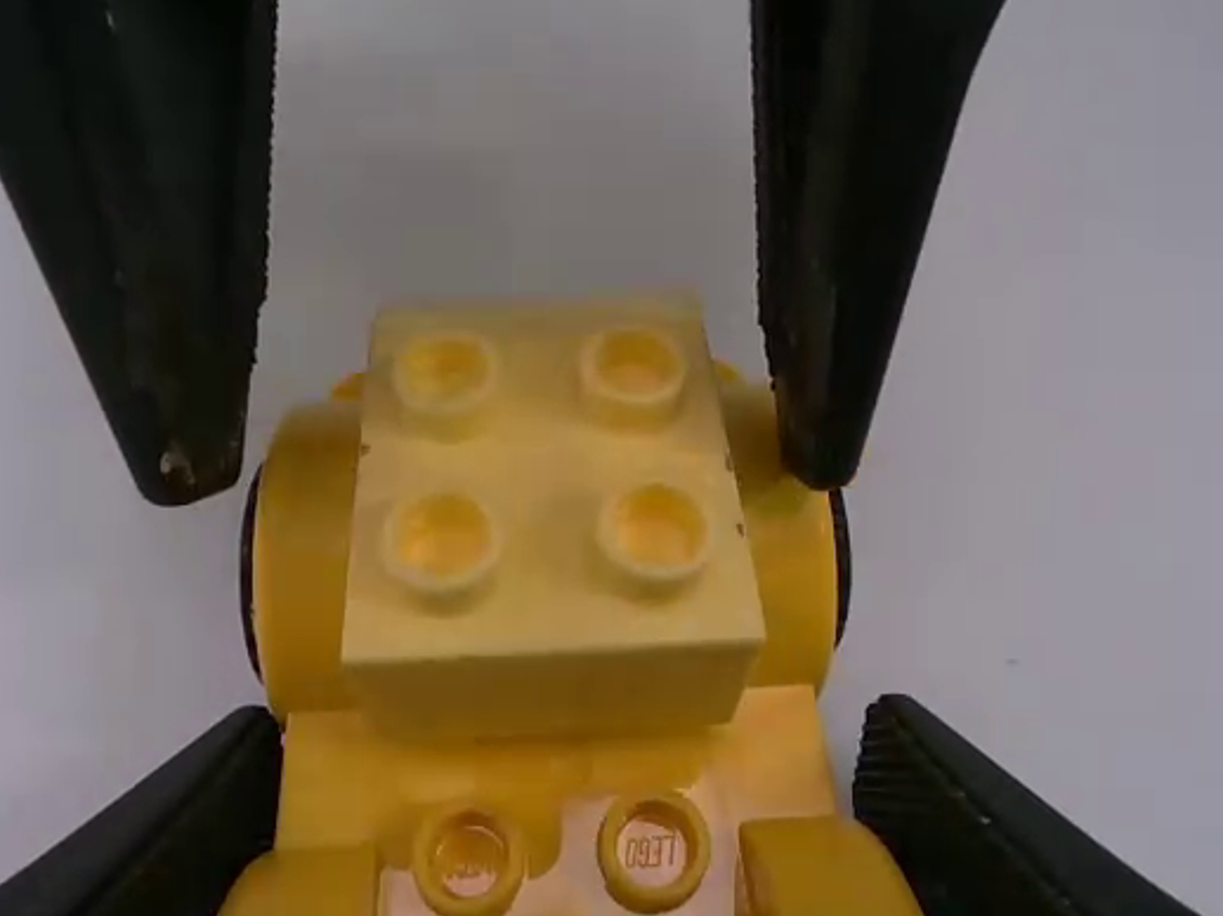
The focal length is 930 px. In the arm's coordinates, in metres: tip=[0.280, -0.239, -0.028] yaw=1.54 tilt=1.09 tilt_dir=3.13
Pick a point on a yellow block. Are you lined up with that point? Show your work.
Yellow block: pixel (553, 574)
Going straight down, the gripper lands at: (575, 754)
Error right in the image ≈ 0.000 m
Error up in the image ≈ 0.004 m
Image right, in the arm's axes = (cos(yaw), sin(yaw)) = (cos(1.54), sin(1.54)) = (0.031, 1.000)
Image up, in the arm's axes = (-sin(yaw), cos(yaw)) = (-1.000, 0.031)
Move = error right · image right + error up · image up = 0.000 · (0.031, 1.000) + 0.004 · (-1.000, 0.031) = (-0.004, 0.000) m
Goal = tip + move = (0.280, -0.239) + (-0.004, 0.000) = (0.276, -0.239) m
Length of the move = √((-0.004)² + 0.000²) = 0.004 m
Lined up (within 0.02 m)? 0.004 < 0.02, so yes
